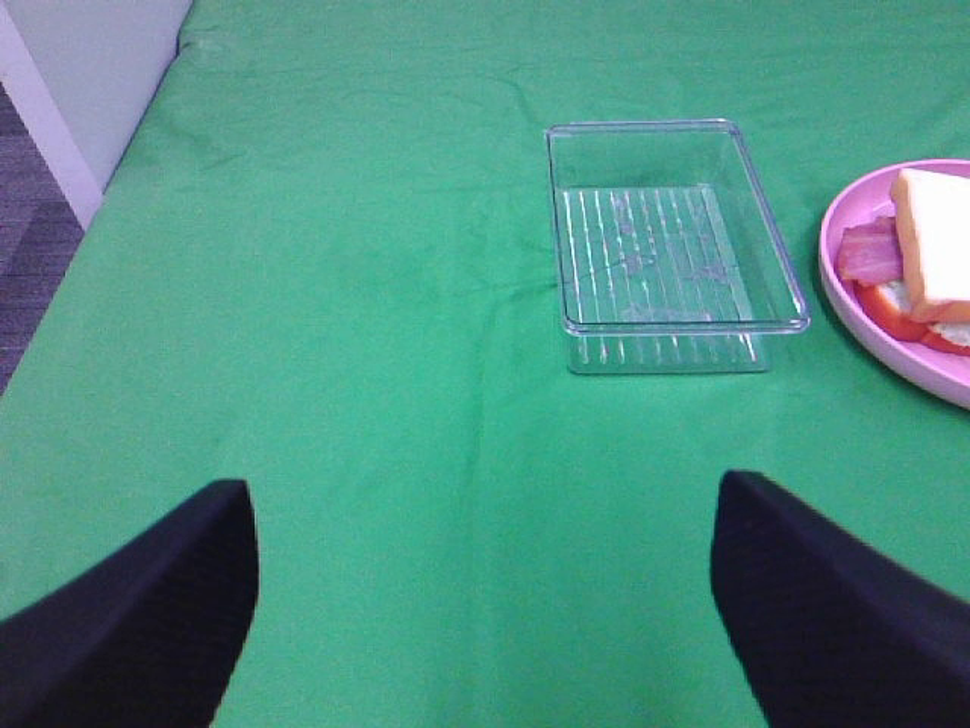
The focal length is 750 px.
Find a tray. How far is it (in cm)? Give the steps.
Pixel: (667, 243)
Endpoints: (558, 256), (780, 237)
Size in the image = sqrt((780 - 558)^2 + (256 - 237)^2) = 223 px
Actual size: about 14.0 cm
Depth = focal length * actual size / size in the image = 750 * 14.0 / 223 = 47.1 cm
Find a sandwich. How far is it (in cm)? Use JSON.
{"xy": [932, 258], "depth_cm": 42.7}
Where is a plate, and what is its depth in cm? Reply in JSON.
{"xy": [849, 304], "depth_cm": 43.7}
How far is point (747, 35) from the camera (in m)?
0.695
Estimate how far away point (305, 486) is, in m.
0.397
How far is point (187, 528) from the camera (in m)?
0.098
